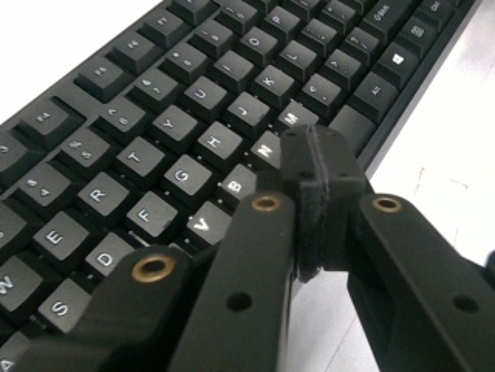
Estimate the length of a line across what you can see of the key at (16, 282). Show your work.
Physical span ≈ 1.7 cm
Opposite edges: (0, 268), (39, 302)
Span in pixels = √((39 − 0)² + (302 − 268)²) = 52 px
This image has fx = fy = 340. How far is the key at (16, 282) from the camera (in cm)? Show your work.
Distance from the camera = focal length × physical span / span in pixels = 340 × 1.7 / 52 = 11.1 cm
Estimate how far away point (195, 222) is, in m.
0.119
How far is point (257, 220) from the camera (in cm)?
7.1
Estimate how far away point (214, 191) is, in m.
0.130
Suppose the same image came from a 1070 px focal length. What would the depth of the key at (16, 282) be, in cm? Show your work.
Distance from the camera = focal length × physical span / span in pixels = 1070 × 1.7 / 52 = 35.0 cm
